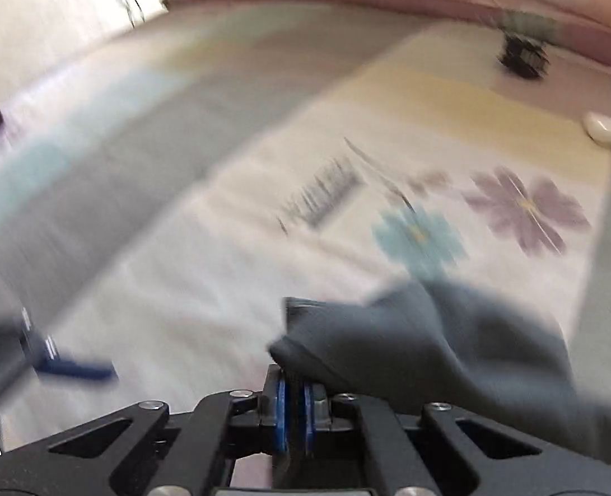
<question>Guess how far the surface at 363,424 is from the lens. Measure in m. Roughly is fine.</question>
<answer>That's 0.08 m.</answer>
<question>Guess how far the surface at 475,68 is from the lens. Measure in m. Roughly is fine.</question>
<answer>That's 0.52 m.</answer>
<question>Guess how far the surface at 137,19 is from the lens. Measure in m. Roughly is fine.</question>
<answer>That's 1.55 m.</answer>
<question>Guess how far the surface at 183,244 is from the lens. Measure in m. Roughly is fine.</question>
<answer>That's 0.35 m.</answer>
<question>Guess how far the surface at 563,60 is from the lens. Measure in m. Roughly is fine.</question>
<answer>That's 0.54 m.</answer>
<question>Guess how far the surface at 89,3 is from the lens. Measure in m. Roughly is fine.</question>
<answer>That's 1.35 m.</answer>
